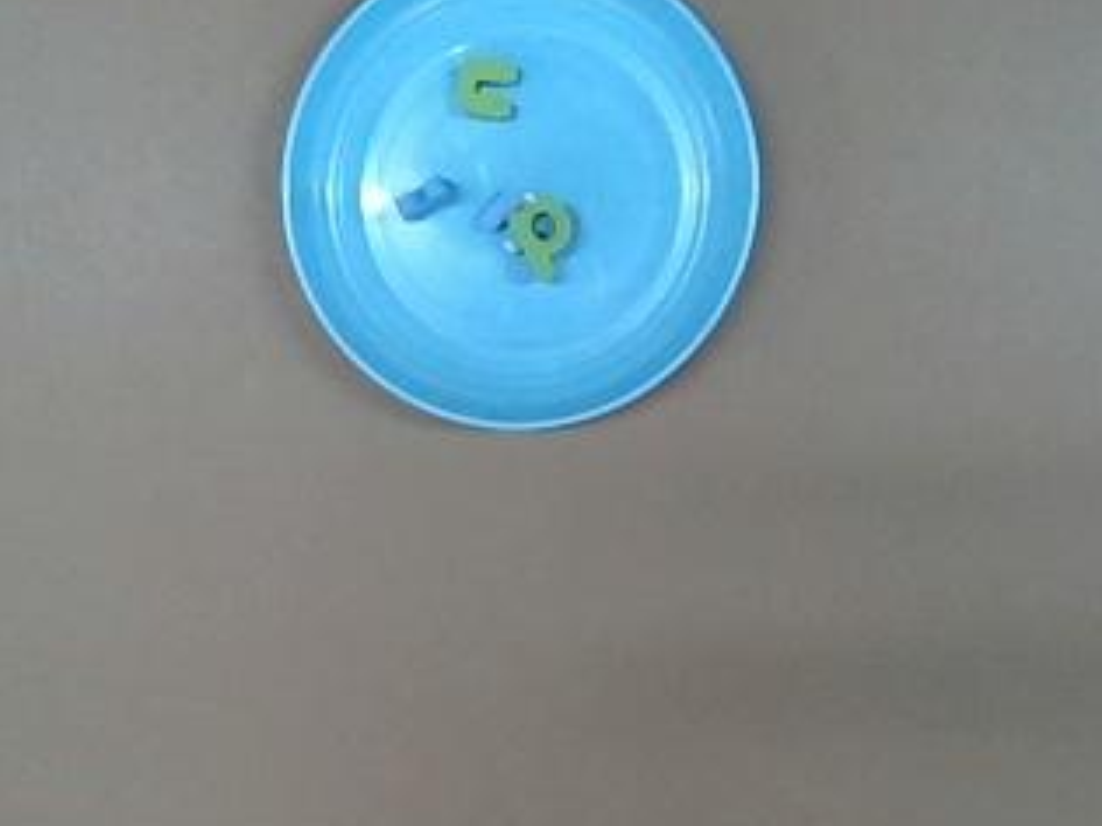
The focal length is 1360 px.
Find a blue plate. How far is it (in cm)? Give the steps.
Location: (530, 292)
Edges: (285, 185), (757, 185)
Size in pixels = 757 - 285 = 472 px
Actual size ≈ 19.8 cm
Distance from the camera = focal length × actual size / size in pixels = 1360 × 19.8 / 472 = 57.1 cm
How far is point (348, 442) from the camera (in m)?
0.61
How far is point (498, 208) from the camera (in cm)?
58.6
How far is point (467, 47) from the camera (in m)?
0.57
